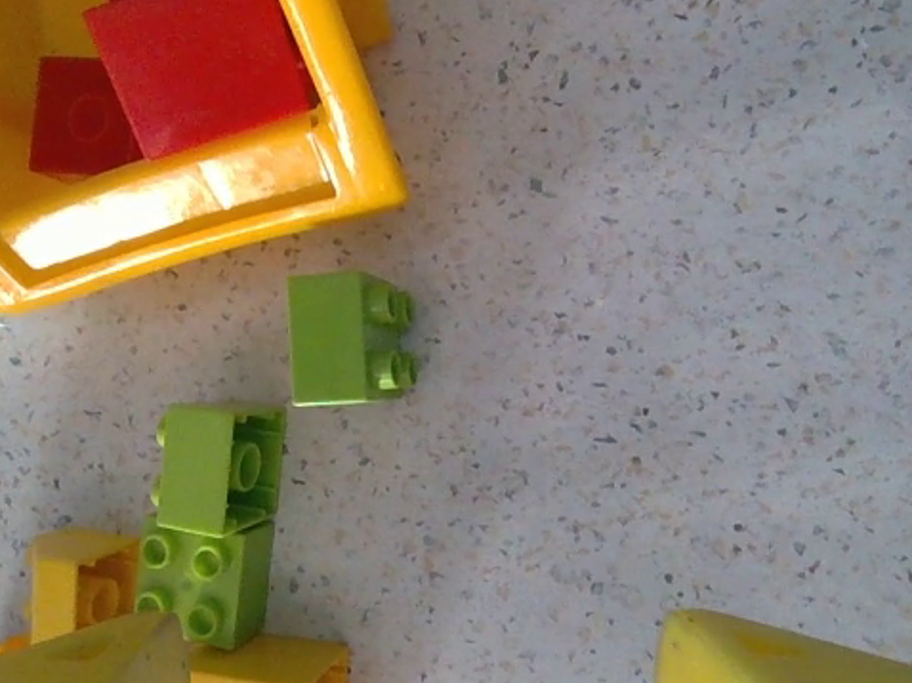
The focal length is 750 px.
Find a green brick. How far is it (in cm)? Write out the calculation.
Pixel: (350, 317)
Edge pixels: (350, 271), (356, 402)
Apparent size = √((356 - 350)² + (402 - 271)²) = 131 px
True size ≈ 3.1 cm
Distance = focal length × true size / apparent size = 750 × 3.1 / 131 = 17.7 cm
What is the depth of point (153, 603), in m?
0.203
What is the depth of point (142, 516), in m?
0.228
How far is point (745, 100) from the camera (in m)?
0.182
